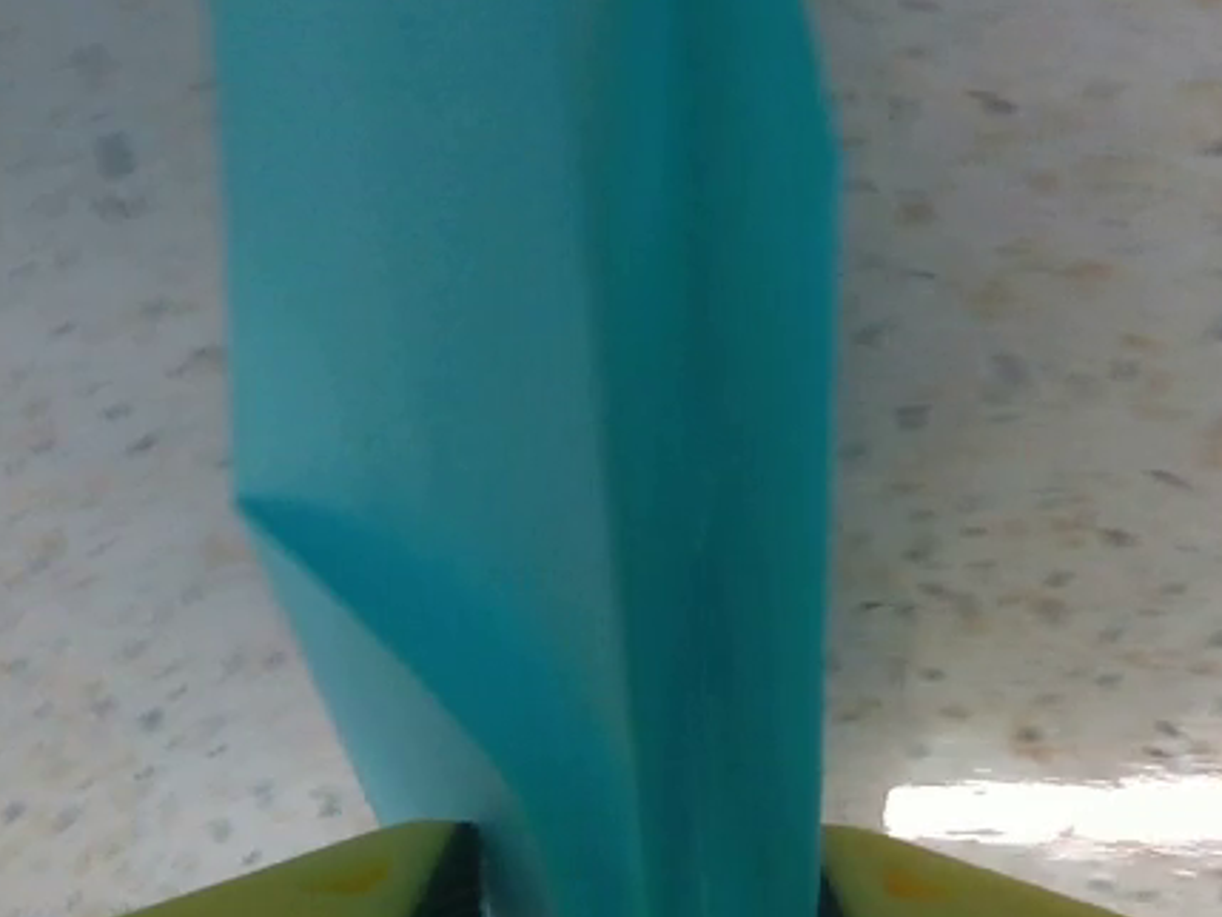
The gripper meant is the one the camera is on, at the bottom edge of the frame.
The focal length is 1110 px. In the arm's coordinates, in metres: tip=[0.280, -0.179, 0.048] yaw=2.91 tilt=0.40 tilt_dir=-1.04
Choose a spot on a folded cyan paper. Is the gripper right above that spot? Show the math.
Folded cyan paper: at (534, 357)
Where the gripper would land: (694, 758)
Offset right in the picture: about -0.020 m
Offset up in the picture: about 0.041 m
Picture right, in the arm's axes = (cos(yaw), sin(yaw)) = (cos(2.91), sin(2.91)) = (-0.973, 0.230)
Picture up, in the arm's axes = (-sin(yaw), cos(yaw)) = (-0.230, -0.973)
Move = offset right * picture right + offset up * picture up = -0.020 * (-0.973, 0.230) + 0.041 * (-0.230, -0.973) = (0.010, -0.044) m
New position = tip + move = (0.280, -0.179) + (0.010, -0.044) = (0.290, -0.223) m
Length of the move = sqrt(0.010^2 + (-0.044)^2) = 0.045 m
Lined up (within 0.02 m)? 0.045 >= 0.02, so no
